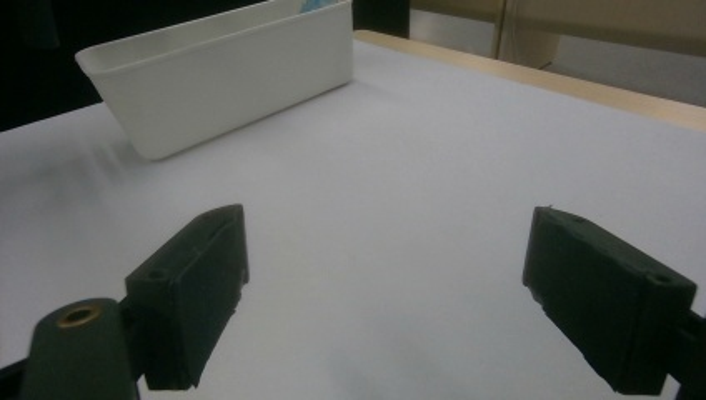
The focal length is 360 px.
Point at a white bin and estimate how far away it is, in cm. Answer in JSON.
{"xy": [192, 79], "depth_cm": 33.5}
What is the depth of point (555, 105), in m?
0.369
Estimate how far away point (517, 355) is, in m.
0.183
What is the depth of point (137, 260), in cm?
25.6
